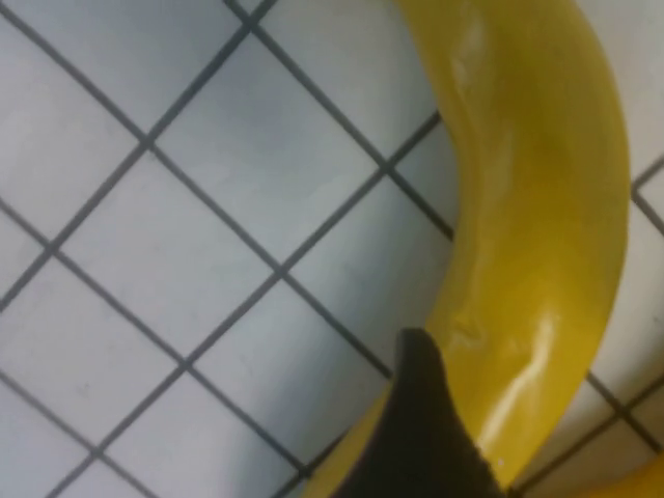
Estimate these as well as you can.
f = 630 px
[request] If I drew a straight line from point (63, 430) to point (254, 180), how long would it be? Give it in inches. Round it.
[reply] ~4 inches
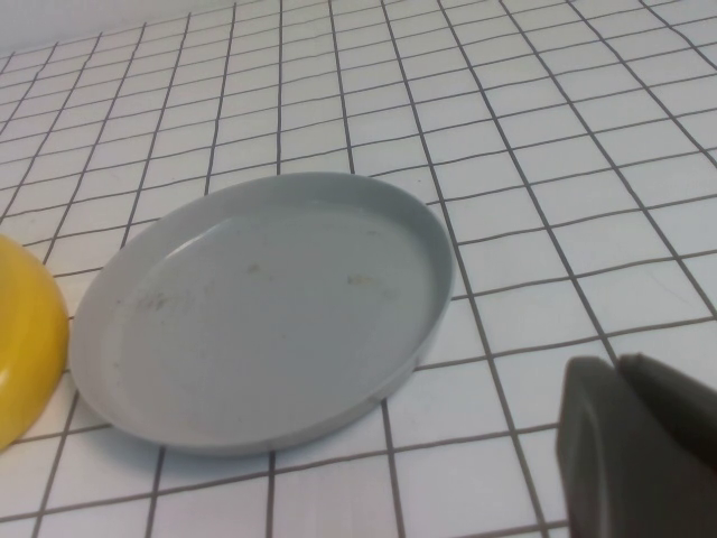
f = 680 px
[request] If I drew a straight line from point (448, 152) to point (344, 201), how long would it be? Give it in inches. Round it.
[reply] ~3 inches
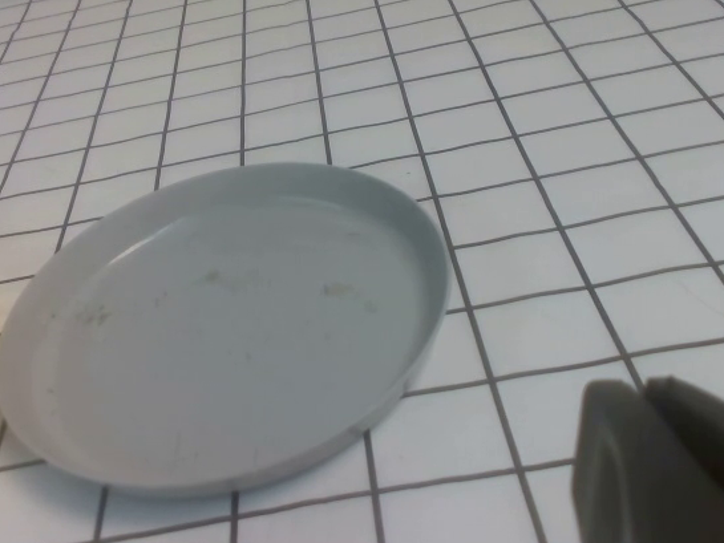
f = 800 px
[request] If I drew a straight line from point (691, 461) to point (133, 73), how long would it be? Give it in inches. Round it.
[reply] ~21 inches
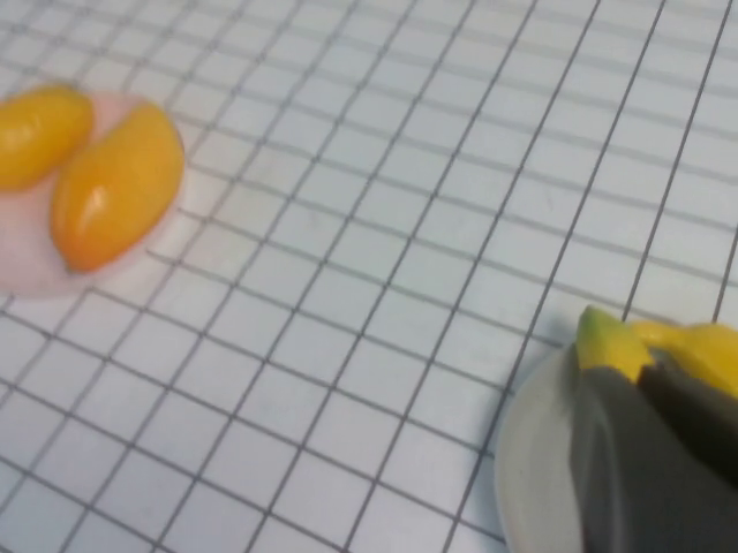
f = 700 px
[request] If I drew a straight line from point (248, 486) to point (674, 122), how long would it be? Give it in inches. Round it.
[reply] ~15 inches
